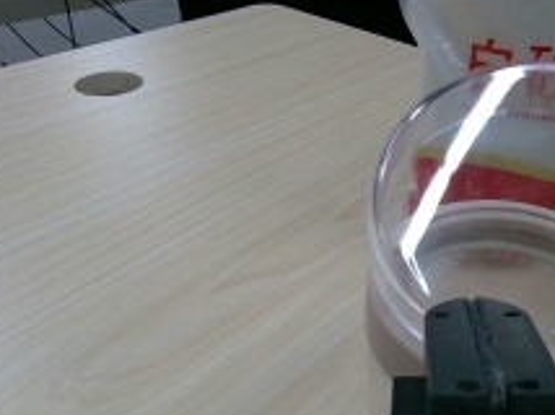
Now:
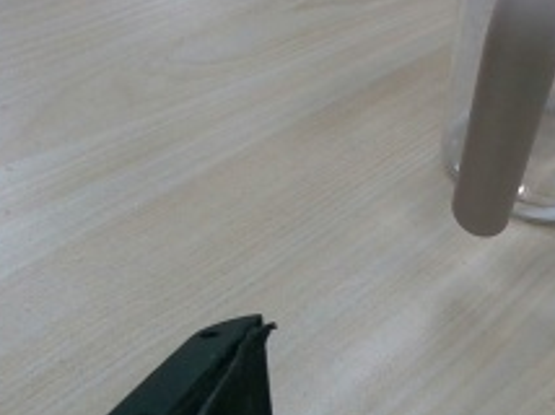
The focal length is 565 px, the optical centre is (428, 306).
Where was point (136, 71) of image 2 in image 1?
[44, 397]
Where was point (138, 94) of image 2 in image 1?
out of view
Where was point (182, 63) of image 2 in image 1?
[96, 380]
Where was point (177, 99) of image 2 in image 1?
out of view
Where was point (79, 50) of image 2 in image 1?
out of view
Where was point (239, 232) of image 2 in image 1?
out of view
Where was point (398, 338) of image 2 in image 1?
out of view
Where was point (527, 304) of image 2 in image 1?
out of view
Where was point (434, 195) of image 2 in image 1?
out of view
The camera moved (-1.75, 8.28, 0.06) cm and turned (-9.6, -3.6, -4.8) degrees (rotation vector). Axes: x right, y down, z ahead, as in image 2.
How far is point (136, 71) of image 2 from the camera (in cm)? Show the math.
Same point in image 1: (44, 397)
Lens distortion: small
Corrected for the turn = (44, 397) rotated by (9.6, 3.6, 4.8) degrees = (95, 271)
Shift in y = 271 - 71 = 200 px
Pixels from centre = 271 - 306 = -35 px
Depth = (focal length * move down - pixels from centre * move ahead) / shift = (565 * 8.28 - (-35) * 0.06) / 200 = (4678.2 - (-2.1)) / 200 = 4680.3 / 200 = 23.4 cm
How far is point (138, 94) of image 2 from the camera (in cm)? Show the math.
Same point in image 1: out of view, so can't triangulate
Depth by eye ≈ 22.1 cm
